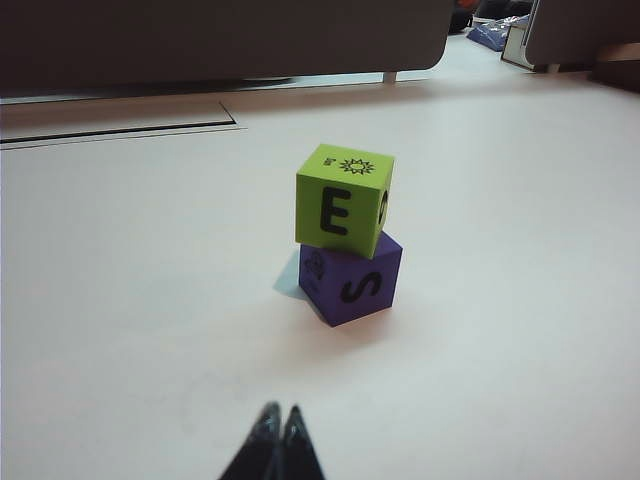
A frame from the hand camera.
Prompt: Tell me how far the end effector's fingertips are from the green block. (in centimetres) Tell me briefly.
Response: The green block sits 18.5 centimeters from the gripper's fingertips.

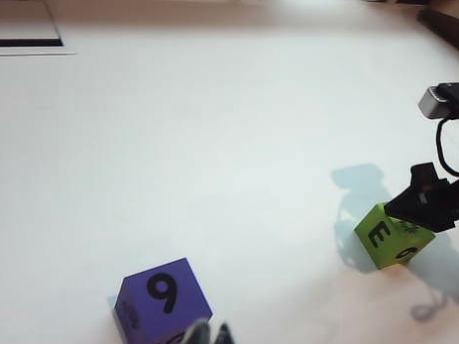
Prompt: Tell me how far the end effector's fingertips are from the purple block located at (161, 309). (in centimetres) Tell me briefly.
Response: The purple block located at (161, 309) sits 24.5 centimeters from the gripper's fingertips.

